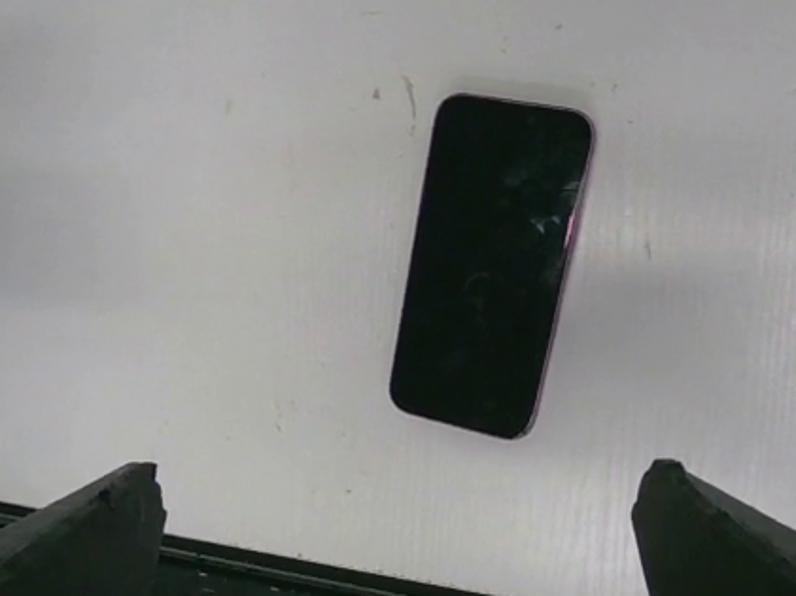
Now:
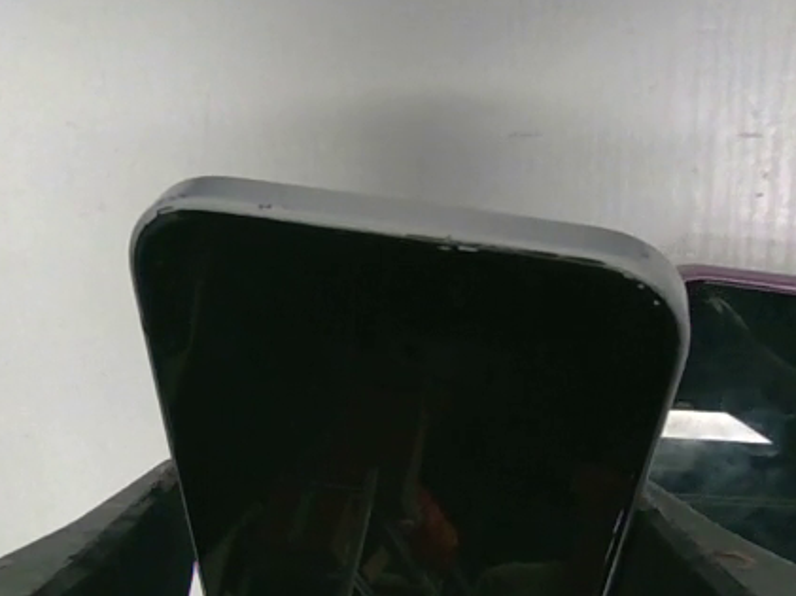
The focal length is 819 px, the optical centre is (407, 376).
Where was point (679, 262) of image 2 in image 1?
[457, 93]
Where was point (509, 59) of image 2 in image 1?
out of view
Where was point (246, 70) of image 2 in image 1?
out of view
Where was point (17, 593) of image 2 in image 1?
on the gripper
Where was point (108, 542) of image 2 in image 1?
on the gripper
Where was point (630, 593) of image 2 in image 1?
on the gripper
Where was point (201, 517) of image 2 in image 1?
on the gripper
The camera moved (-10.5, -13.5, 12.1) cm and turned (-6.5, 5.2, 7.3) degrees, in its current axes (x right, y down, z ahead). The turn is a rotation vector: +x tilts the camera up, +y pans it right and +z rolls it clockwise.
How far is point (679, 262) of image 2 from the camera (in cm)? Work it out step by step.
Match in image 1: (457, 93)
Lens distortion: small
Corrected for the turn = (457, 93) rotated by (6.5, -5.2, -7.3) degrees = (339, -15)
Parallax in x = 339 − 679 = -340 px
Pixels from centre = 339 − 407 = -68 px
Depth = (focal length × move right − pixels from centre × move ahead) ÷ parallax = (819 × (-10.5) − (-68) × 12.1) ÷ (-340) = (-8599.5 − (-822.8)) ÷ (-340) = -7776.7 ÷ (-340) = 22.9 cm
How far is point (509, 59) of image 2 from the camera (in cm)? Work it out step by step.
Match in image 1: out of view, so can't triangulate
Depth ≈ 22.3 cm
